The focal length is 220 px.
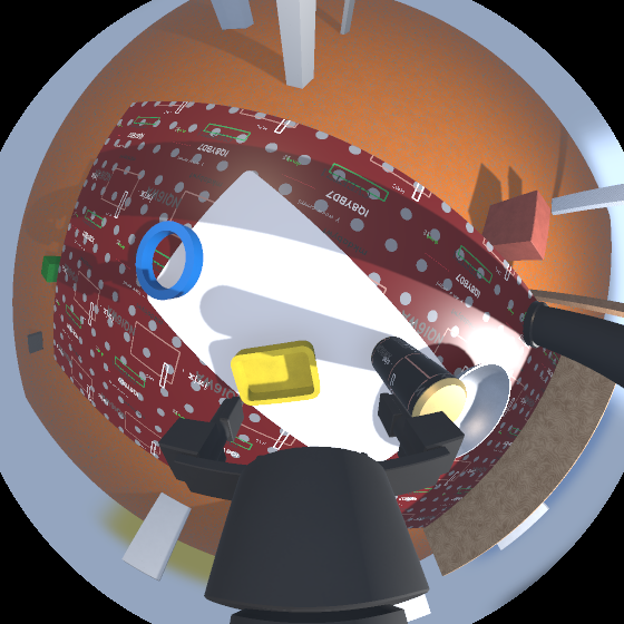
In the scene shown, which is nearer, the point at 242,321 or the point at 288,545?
the point at 288,545

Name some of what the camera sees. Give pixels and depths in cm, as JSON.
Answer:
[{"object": "can", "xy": [418, 379], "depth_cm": 15.4}, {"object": "bowl", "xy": [483, 402], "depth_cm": 27.5}, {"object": "tray", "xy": [276, 373], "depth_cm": 26.8}]

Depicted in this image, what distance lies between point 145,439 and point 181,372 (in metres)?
0.223

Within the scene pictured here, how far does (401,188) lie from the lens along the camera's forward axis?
0.776 ft

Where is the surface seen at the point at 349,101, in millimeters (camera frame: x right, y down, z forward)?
(234, -1315, 901)

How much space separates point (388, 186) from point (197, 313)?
0.296 m

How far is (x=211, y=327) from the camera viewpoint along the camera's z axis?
0.261m

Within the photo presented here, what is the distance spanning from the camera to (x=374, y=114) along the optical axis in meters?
0.917

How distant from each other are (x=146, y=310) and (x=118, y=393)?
20.4 centimetres

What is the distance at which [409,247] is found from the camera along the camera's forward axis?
249 mm

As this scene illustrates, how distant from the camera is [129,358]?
0.268 meters

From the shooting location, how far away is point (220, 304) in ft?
0.842

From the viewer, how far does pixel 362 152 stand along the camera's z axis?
22.8cm

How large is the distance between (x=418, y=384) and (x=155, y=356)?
34.1 cm

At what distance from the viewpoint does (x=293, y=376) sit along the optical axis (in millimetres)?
268

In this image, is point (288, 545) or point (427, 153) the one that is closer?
point (288, 545)

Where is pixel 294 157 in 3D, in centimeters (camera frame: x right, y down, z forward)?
(-2.2, -19.6, 22.9)

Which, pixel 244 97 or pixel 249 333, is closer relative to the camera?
pixel 249 333
